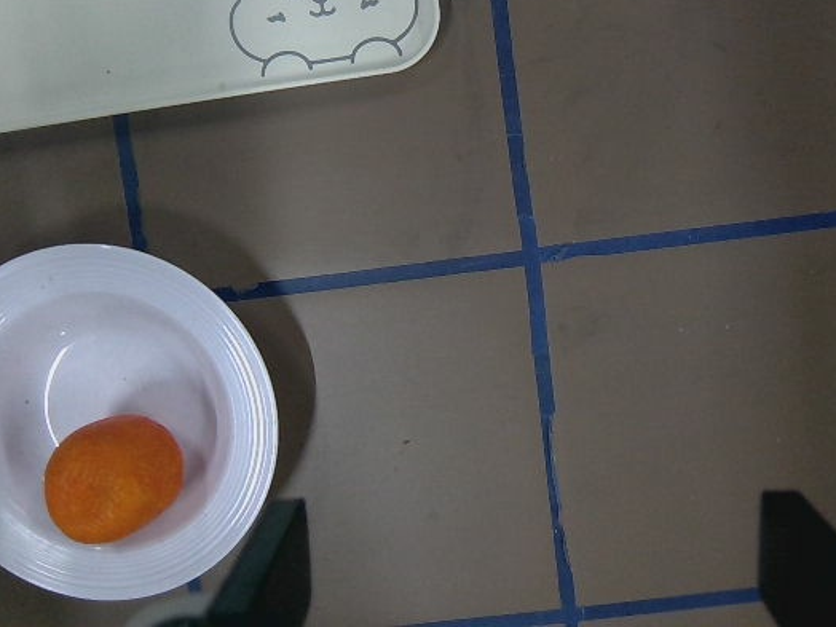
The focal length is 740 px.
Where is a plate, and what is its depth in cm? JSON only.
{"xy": [78, 332], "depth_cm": 47.0}
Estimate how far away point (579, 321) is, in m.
0.473
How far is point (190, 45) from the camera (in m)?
0.458
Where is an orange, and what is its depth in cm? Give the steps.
Position in the image: (114, 474)
Endpoints: (87, 426), (139, 529)
Size in the image = √((139 - 87)² + (529 - 426)²) = 115 px
True size ≈ 6.7 cm
Depth = focal length × true size / size in the image = 740 × 6.7 / 115 = 43.1 cm
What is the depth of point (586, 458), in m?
0.483
